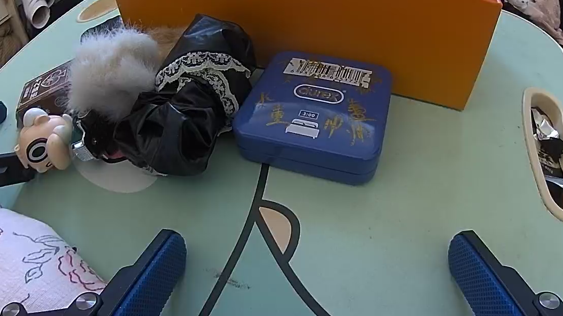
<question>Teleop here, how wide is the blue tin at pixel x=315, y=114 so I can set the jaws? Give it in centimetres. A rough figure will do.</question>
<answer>The width of the blue tin at pixel x=315, y=114 is 6 centimetres.</answer>
